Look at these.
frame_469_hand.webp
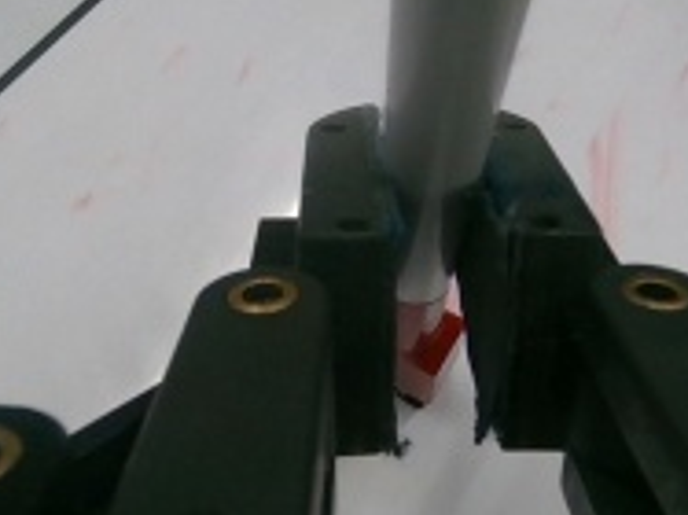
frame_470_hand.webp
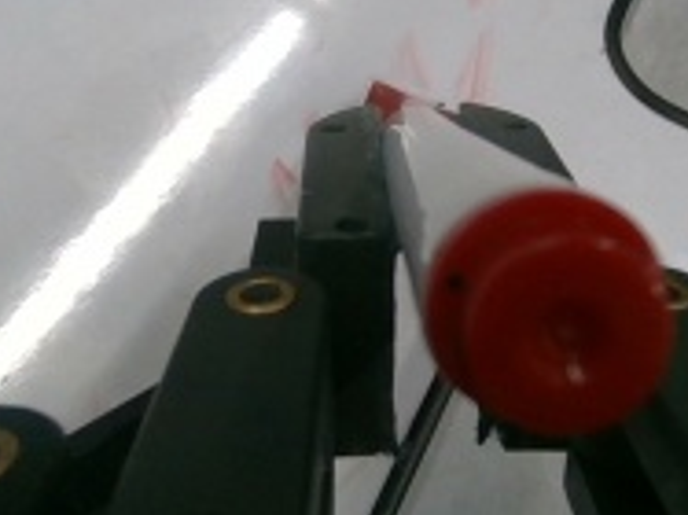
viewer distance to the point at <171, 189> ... 140 millimetres.
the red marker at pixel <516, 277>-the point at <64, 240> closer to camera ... The red marker at pixel <516, 277>.
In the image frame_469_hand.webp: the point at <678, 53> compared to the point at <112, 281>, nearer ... The point at <112, 281>.
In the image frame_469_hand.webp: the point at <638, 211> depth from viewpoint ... 167 millimetres.
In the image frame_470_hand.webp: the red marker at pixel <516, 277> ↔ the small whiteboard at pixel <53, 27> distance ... 125 millimetres.
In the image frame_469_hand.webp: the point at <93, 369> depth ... 149 millimetres.
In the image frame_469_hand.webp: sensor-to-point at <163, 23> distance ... 198 millimetres.
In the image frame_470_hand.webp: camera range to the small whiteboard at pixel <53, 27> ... 152 millimetres.
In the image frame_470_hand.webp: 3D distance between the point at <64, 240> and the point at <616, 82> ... 111 millimetres.
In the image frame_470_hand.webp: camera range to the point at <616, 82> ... 161 millimetres.
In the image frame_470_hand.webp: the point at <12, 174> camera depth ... 138 millimetres.
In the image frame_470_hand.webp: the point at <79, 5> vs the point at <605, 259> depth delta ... 98 millimetres.
